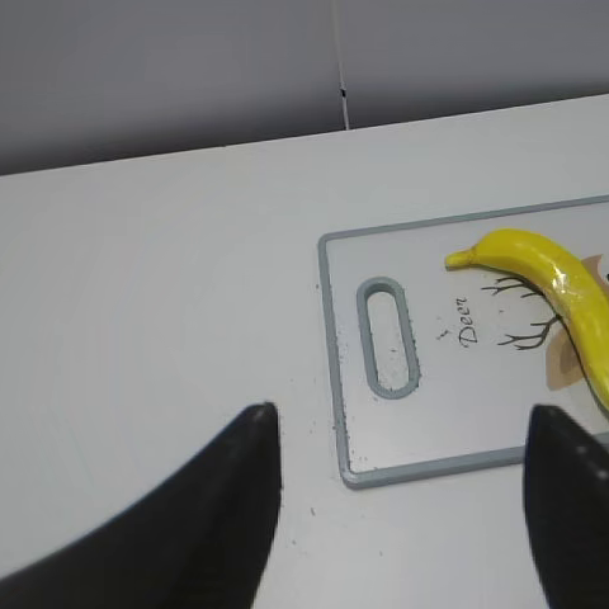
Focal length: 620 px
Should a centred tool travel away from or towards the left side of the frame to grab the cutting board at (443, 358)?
away from
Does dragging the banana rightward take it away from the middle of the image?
yes
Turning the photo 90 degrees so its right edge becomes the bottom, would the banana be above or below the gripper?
below
